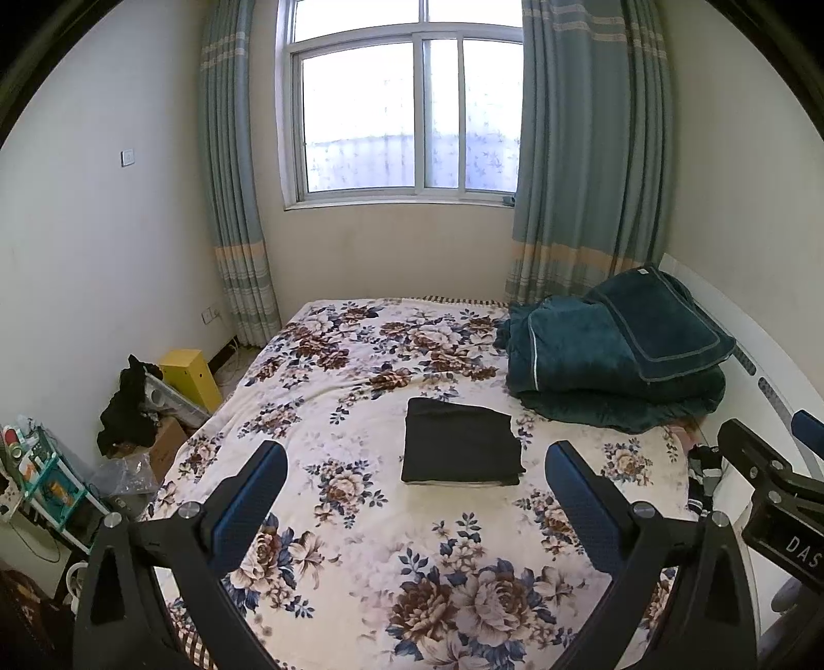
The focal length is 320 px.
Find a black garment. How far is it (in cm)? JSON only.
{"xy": [460, 442], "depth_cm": 81.3}
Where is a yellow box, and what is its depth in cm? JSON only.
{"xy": [191, 374], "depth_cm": 137.7}
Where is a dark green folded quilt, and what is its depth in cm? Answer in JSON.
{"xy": [613, 361], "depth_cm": 80.2}
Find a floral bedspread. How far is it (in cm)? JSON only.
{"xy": [361, 557], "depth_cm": 59.0}
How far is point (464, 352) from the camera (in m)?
1.197
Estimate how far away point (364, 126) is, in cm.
145.8
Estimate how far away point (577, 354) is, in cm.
87.0
